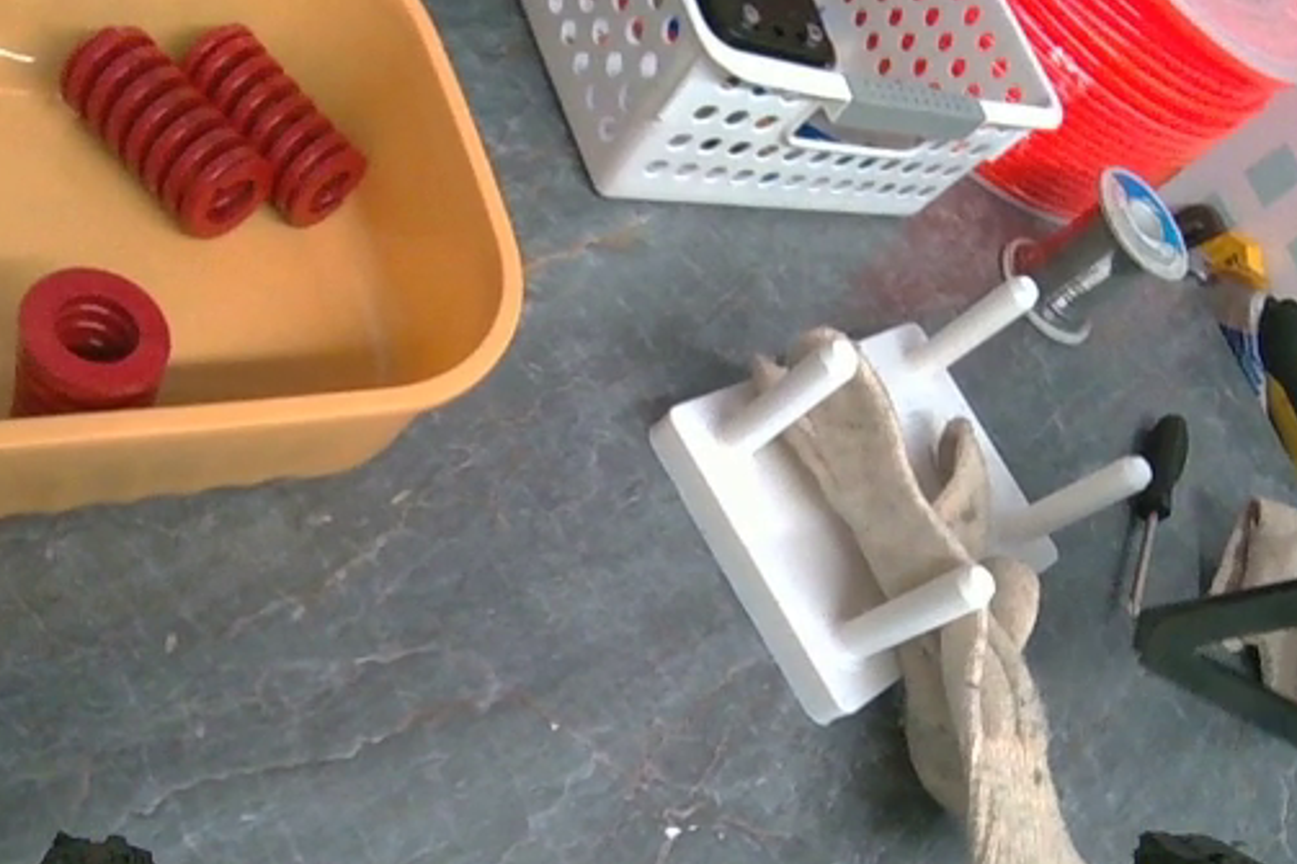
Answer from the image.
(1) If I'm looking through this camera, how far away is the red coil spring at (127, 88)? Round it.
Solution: 27 centimetres
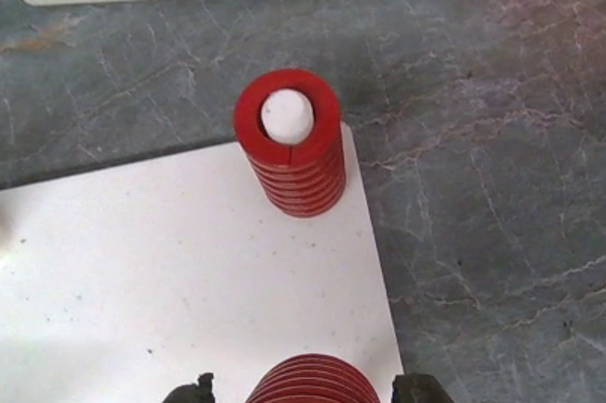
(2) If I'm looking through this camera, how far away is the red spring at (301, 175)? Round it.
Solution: 16 centimetres
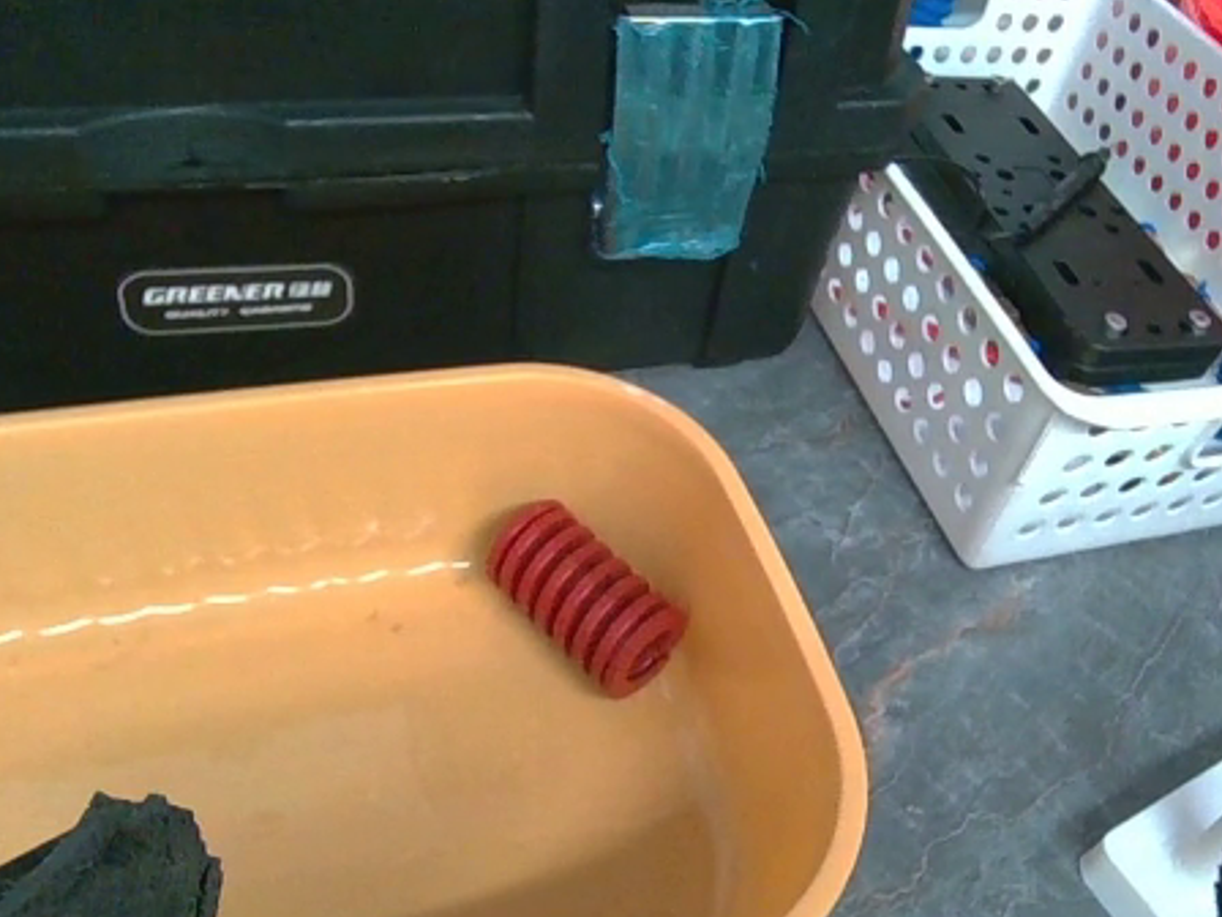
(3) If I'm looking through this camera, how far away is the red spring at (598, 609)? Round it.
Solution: 28 centimetres
